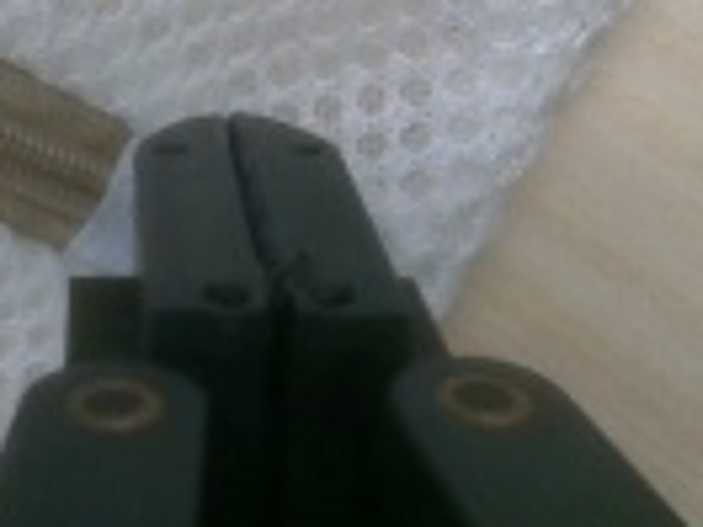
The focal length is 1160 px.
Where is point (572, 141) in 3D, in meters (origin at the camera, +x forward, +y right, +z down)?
(0.111, 0.020, -0.011)

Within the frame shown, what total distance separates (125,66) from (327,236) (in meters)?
0.04

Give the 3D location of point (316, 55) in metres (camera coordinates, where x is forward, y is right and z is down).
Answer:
(0.105, -0.003, -0.019)

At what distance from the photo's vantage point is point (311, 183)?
0.265 ft

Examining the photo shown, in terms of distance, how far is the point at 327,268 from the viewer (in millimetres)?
69

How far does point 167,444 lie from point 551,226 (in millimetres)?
64

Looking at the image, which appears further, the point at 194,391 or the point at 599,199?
the point at 599,199

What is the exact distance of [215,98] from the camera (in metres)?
0.11

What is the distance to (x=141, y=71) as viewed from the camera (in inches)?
4.16

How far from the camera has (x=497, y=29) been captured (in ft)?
0.34

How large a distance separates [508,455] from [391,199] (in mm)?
50

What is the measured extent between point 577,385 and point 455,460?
0.193ft

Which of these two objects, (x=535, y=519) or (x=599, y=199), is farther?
(x=599, y=199)

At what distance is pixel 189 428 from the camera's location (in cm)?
5.6

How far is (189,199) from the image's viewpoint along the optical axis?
0.08 meters

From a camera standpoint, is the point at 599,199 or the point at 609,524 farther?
the point at 599,199

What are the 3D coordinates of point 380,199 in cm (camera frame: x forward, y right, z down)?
(10.6, 0.2, -0.6)

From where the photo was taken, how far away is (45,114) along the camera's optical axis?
10.4 centimetres

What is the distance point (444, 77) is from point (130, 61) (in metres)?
0.03

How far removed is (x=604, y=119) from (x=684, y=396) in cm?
2.6

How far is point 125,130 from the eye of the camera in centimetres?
10.6
